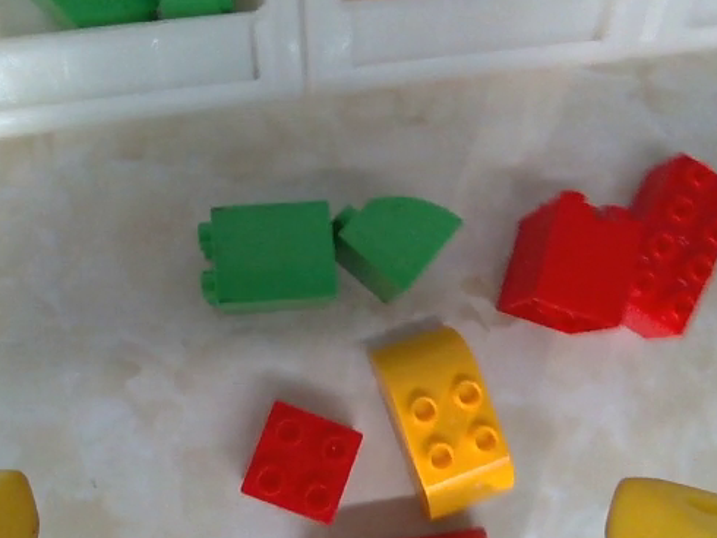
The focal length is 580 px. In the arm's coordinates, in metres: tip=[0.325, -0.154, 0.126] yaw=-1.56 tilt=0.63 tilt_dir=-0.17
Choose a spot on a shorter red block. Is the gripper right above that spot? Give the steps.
Shorter red block: pixel (305, 452)
Spot straight below the gripper: (282, 449)
Offset right in the picture ≈ 0.008 m
Offset up in the picture ≈ -0.001 m
Picture right, in the arm's axes = (cos(yaw), sin(yaw)) = (cos(-1.56), sin(-1.56)) = (0.011, -1.000)
Picture up, in the arm's axes = (-sin(yaw), cos(yaw)) = (1.000, 0.011)
Move = offset right · picture right + offset up · picture up = 0.008 · (0.011, -1.000) + (-0.001) · (1.000, 0.011) = (-0.001, -0.008) m
New position = tip + move = (0.325, -0.154) + (-0.001, -0.008) = (0.324, -0.162) m
Distance to move = √((-0.001)² + (-0.008)²) = 0.008 m
Lined up (within 0.02 m)? 0.008 < 0.02, so yes
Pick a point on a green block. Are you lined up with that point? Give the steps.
Green block: pixel (272, 255)
Spot straight below the gripper: (282, 449)
Offset right in the picture ≈ -0.004 m
Offset up in the picture ≈ 0.061 m
Picture right, in the arm's axes = (cos(yaw), sin(yaw)) = (cos(-1.56), sin(-1.56)) = (0.011, -1.000)
Picture up, in the arm's axes = (-sin(yaw), cos(yaw)) = (1.000, 0.011)
Move = offset right · picture right + offset up · picture up = -0.004 · (0.011, -1.000) + 0.061 · (1.000, 0.011) = (0.061, 0.005) m
New position = tip + move = (0.325, -0.154) + (0.061, 0.005) = (0.386, -0.149) m
Distance to move = √(0.061² + 0.005²) = 0.061 m
Lined up (within 0.02 m)? 0.061 ≥ 0.02, so no
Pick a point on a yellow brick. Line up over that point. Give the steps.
Yellow brick: pixel (429, 374)
Spot straight below the gripper: (282, 449)
Offset right in the picture ≈ 0.049 m
Offset up in the picture ≈ 0.024 m
Picture right, in the arm's axes = (cos(yaw), sin(yaw)) = (cos(-1.56), sin(-1.56)) = (0.011, -1.000)
Picture up, in the arm's axes = (-sin(yaw), cos(yaw)) = (1.000, 0.011)
Move = offset right · picture right + offset up · picture up = 0.049 · (0.011, -1.000) + 0.024 · (1.000, 0.011) = (0.025, -0.049) m
New position = tip + move = (0.325, -0.154) + (0.025, -0.049) = (0.350, -0.203) m
Distance to move = √(0.025² + (-0.049)²) = 0.055 m
Already lined up (within 0.02 m)? 0.055 ≥ 0.02, so no
